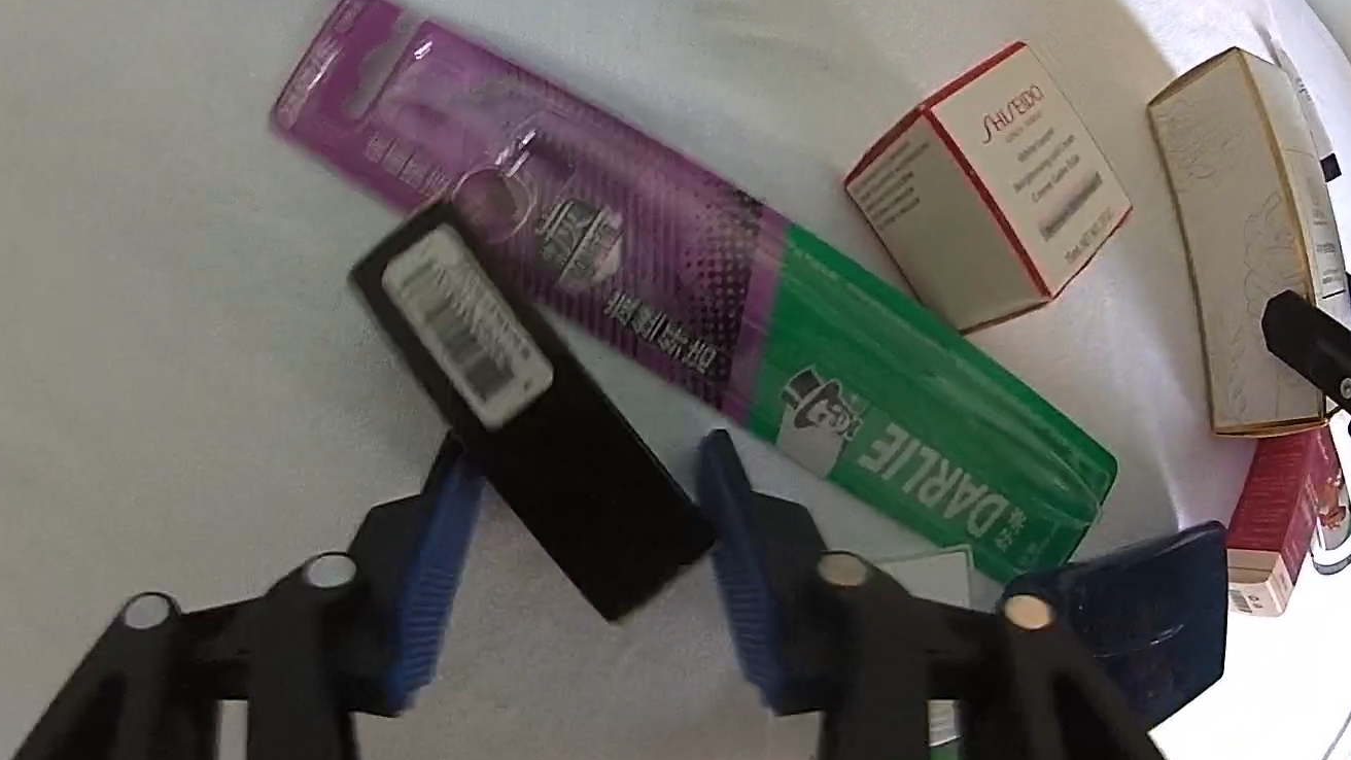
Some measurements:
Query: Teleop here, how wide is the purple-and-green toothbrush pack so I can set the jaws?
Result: 4.4 cm.
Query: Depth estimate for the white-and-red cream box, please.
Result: 10.7 cm.
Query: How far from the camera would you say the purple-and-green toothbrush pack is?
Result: 13.4 cm.
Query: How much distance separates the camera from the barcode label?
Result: 10.8 cm.
